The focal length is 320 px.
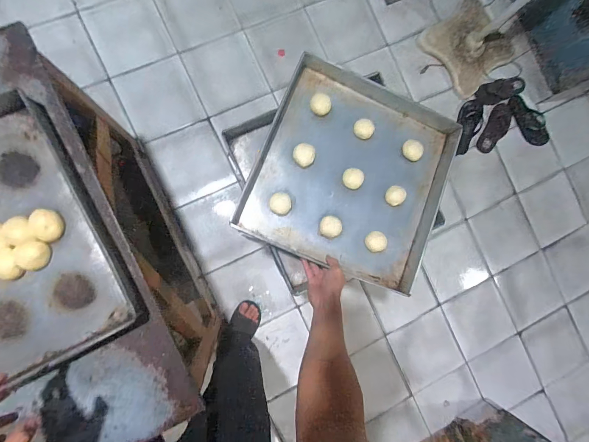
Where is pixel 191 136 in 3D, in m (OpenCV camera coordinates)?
(-0.441, -0.364, 1.383)

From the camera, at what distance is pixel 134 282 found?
608 mm

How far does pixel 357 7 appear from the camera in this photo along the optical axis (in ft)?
4.93

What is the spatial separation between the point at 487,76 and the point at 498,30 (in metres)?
0.20

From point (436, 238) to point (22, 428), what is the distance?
1.51 m

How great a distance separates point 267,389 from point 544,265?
140.8cm

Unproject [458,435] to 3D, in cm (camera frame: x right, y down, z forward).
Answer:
(71.6, 93.7, 140.3)

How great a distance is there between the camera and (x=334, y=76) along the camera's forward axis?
84.5cm

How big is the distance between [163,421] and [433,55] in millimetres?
1719

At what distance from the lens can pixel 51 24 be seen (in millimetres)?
1293

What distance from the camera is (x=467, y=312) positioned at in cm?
148.4

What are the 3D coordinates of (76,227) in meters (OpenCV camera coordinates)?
(-0.405, 0.012, 0.596)

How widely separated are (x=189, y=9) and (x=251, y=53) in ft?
1.07

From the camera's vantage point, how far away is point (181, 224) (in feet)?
4.40

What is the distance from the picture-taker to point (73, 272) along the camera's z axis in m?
0.60

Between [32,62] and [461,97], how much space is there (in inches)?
64.43

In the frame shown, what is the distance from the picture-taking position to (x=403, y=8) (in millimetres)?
1523

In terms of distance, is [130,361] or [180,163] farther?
[180,163]

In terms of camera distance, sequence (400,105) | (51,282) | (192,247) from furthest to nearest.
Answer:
(192,247), (400,105), (51,282)

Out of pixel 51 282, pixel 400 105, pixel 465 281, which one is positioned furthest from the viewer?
pixel 465 281

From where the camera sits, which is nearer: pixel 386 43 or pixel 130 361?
pixel 130 361

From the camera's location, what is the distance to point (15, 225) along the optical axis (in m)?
0.58
